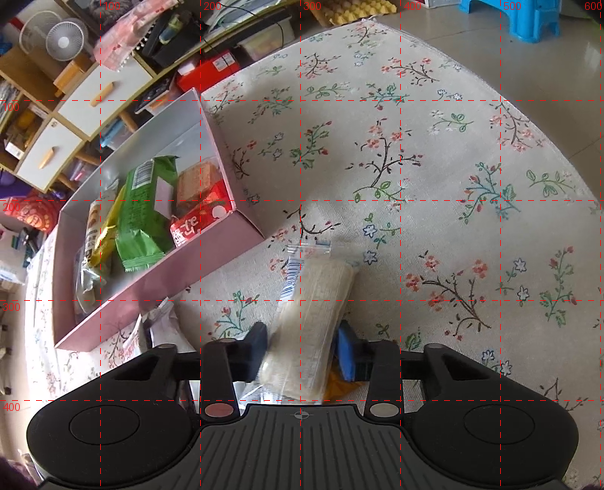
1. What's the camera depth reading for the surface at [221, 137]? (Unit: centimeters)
The surface at [221, 137] sits about 24.9 cm away.
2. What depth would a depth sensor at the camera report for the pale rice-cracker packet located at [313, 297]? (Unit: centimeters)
Looks like 13.5 cm.
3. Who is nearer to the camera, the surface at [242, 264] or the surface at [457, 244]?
The surface at [457, 244] is closer to the camera.
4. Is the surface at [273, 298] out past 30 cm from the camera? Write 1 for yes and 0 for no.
0
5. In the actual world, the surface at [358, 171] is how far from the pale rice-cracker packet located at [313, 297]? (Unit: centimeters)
11.1 cm or so.
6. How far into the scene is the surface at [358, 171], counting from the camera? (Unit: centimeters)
It's 19.9 cm away.
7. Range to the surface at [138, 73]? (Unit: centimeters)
The depth is 70.1 cm.
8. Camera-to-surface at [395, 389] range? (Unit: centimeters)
6.4 cm, roughly.
